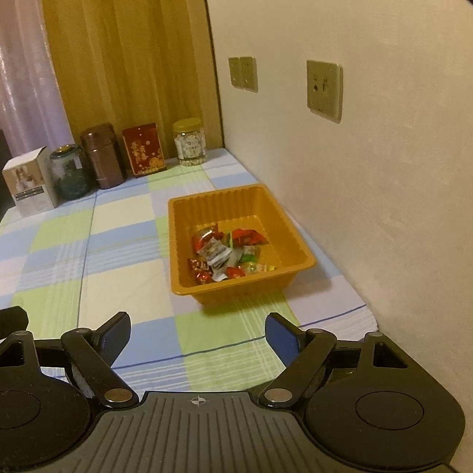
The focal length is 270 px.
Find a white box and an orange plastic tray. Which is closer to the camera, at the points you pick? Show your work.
White box: pixel (27, 172), depth ≈ 69.0 cm
Orange plastic tray: pixel (250, 207), depth ≈ 58.5 cm
Compare the depths: 58.5 < 69.0
Answer: orange plastic tray
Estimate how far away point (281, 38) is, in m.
0.368
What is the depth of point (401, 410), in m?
0.042
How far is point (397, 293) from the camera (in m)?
0.300
